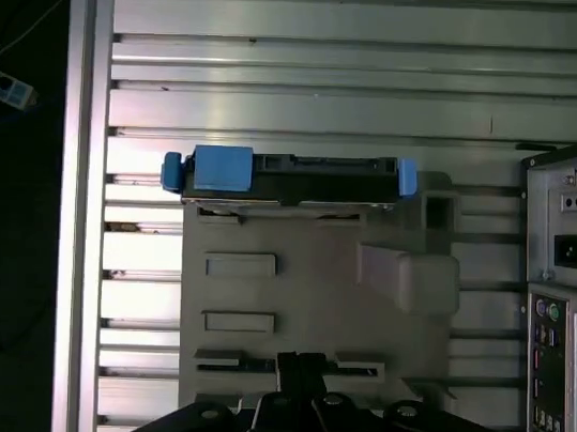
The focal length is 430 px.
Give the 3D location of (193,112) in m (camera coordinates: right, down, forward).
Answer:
(-0.079, -0.086, 0.350)

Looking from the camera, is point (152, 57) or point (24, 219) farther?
point (24, 219)

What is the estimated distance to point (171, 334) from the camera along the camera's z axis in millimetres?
344

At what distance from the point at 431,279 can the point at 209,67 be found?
0.822 feet

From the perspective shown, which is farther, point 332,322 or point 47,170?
point 47,170

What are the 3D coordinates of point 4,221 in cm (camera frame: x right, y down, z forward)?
(-78.4, 1.7, 113.4)

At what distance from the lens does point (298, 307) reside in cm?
34.0

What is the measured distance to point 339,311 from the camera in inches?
13.47

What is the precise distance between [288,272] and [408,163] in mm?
174

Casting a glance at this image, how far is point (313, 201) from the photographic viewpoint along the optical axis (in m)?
0.197

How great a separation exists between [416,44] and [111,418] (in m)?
0.401

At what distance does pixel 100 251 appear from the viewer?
344mm

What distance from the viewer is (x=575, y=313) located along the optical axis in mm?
297

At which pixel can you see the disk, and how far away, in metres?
(290, 178), 0.196 metres

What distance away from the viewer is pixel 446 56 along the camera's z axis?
358 millimetres

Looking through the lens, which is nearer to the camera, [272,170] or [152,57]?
[272,170]

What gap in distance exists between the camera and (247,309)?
1.108 ft

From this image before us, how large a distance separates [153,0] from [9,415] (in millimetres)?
1259
